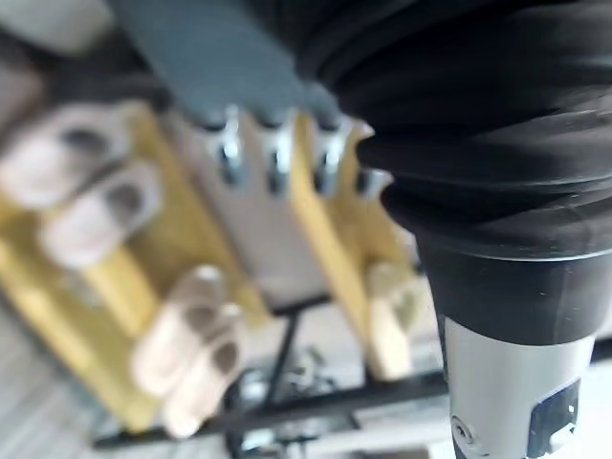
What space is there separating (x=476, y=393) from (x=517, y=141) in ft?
0.266

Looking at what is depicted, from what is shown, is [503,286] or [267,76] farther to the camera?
[267,76]

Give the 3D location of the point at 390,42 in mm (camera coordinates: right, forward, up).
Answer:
(16, 60, 41)

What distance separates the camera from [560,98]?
5.2 cm

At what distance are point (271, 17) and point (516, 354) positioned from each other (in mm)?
112

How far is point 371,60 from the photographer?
6.7 cm

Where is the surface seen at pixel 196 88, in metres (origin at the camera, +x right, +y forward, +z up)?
(-0.047, 0.123, 0.065)

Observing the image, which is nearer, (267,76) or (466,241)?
(466,241)

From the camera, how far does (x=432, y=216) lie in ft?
0.248

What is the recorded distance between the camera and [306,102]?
137mm

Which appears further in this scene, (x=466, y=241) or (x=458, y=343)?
(x=458, y=343)

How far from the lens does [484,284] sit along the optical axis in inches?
3.15

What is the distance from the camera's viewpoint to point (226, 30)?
0.095m

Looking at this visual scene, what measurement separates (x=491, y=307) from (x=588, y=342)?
2.8 centimetres

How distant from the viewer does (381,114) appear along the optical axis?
72 mm

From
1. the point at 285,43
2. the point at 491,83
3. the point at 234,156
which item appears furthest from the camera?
the point at 234,156

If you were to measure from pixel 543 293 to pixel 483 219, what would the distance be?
0.085 ft

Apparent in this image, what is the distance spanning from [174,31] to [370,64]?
0.072 metres

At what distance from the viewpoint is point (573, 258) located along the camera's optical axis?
6.6 cm

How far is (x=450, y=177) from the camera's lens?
0.209ft

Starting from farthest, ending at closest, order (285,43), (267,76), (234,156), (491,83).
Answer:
(234,156) → (267,76) → (285,43) → (491,83)

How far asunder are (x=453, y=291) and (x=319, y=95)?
0.100m

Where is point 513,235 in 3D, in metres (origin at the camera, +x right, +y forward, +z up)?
(0.043, 0.064, 0.002)
